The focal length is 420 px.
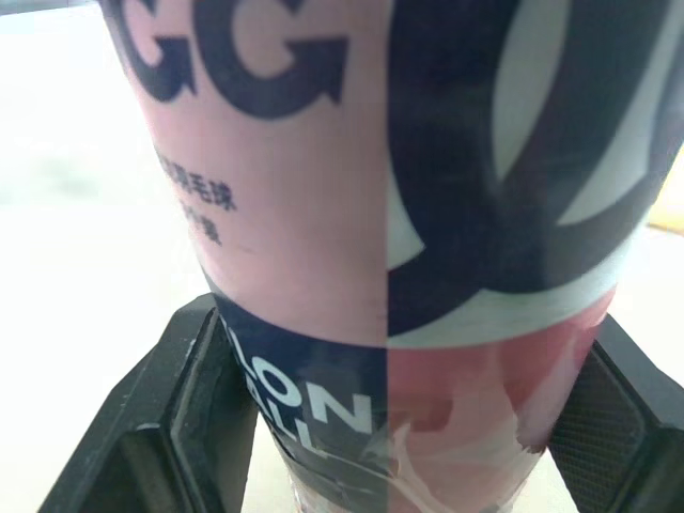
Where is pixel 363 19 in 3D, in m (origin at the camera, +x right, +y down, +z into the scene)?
(0.002, -0.019, 0.033)

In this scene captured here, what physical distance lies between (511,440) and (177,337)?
0.173 feet

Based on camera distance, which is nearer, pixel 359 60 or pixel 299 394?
pixel 359 60

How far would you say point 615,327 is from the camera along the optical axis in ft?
0.22

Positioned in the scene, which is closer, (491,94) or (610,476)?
(491,94)

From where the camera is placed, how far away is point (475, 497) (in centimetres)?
6.8

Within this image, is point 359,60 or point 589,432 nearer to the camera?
point 359,60

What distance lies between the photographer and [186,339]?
0.213 feet

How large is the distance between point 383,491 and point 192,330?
0.04 m

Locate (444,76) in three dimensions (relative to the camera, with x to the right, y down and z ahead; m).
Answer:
(0.008, -0.015, 0.035)

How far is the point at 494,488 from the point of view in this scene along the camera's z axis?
0.07m

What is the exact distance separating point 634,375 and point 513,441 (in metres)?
0.02

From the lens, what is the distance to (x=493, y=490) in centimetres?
6.9

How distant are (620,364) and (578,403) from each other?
10mm

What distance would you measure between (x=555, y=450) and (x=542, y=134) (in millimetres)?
59

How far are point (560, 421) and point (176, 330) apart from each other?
0.07 m

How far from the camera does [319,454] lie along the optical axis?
64mm

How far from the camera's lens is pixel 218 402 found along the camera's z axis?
63 mm

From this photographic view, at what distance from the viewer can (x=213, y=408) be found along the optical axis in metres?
0.06

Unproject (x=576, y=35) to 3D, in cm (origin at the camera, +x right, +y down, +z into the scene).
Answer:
(1.9, -1.8, 3.4)

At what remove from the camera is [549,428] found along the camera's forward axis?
0.221 feet
